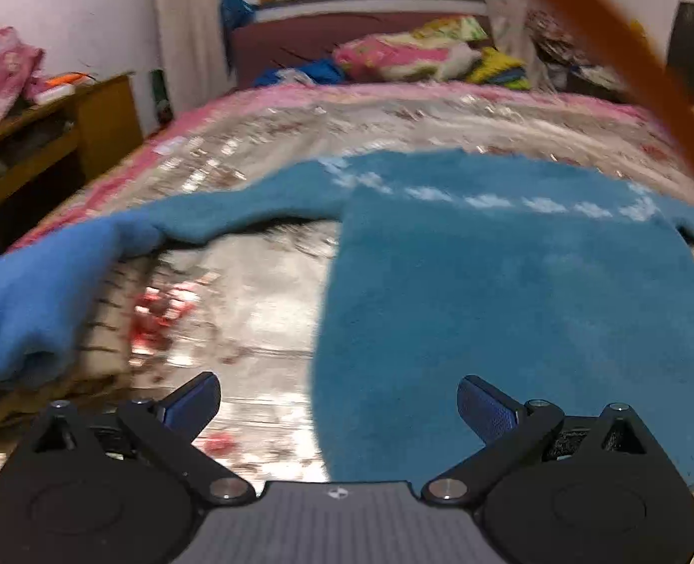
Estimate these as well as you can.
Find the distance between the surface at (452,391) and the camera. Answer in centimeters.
22.2 centimeters
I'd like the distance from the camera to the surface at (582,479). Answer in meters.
0.053 meters
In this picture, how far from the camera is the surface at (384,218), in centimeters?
35.6 centimeters
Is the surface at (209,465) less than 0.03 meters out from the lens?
no
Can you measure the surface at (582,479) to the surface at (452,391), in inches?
6.8 inches
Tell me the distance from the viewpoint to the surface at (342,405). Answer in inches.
8.5 inches
